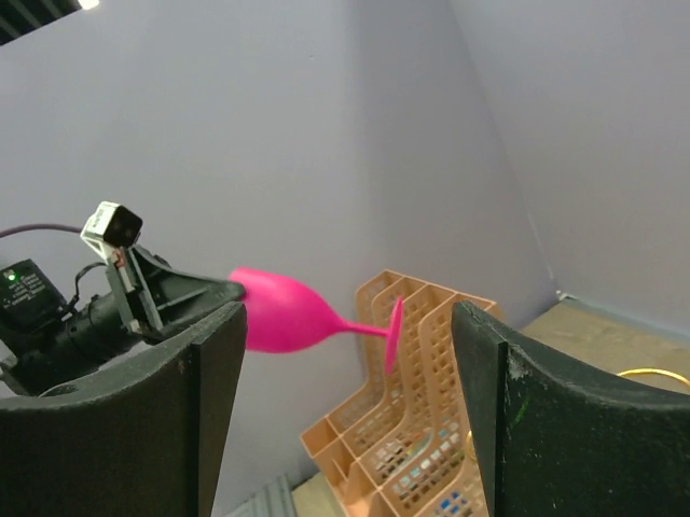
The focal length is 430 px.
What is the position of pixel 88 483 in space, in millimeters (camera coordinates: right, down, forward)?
(-40, 34, 64)

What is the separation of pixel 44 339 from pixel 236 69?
0.533m

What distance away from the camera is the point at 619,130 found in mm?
628

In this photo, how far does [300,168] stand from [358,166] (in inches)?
4.41

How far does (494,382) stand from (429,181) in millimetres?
785

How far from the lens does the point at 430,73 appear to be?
0.812 metres

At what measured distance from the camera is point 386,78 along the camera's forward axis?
79.1 centimetres

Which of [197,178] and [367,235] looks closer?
[197,178]

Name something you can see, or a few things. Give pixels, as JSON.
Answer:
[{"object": "pink glass", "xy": [286, 312]}]

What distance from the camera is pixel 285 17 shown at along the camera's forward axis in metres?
0.724

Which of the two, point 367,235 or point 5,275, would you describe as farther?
point 367,235

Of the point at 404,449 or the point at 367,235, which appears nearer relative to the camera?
the point at 404,449

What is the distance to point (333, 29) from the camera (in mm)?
749

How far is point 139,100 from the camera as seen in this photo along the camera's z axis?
690mm

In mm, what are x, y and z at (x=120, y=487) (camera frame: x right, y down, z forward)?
(-39, 38, 71)

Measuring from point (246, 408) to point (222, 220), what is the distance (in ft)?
1.227

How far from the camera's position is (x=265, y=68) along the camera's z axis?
0.732m

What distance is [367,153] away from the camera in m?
0.809
